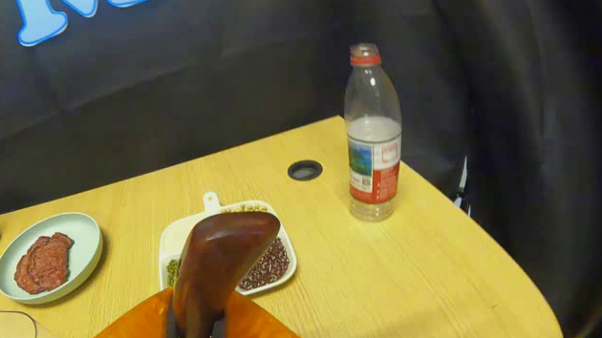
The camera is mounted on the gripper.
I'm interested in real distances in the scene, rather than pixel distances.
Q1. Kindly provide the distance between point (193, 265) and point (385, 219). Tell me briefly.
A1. About 12.9 inches, straight-line.

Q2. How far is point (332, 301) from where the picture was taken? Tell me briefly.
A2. 11.3 inches.

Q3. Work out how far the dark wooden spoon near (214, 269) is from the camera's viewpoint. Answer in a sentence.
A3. It's 3.4 inches away.

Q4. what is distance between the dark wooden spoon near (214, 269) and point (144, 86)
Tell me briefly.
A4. 20.6 inches or so.

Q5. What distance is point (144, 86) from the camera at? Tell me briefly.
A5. 19.4 inches from the camera.

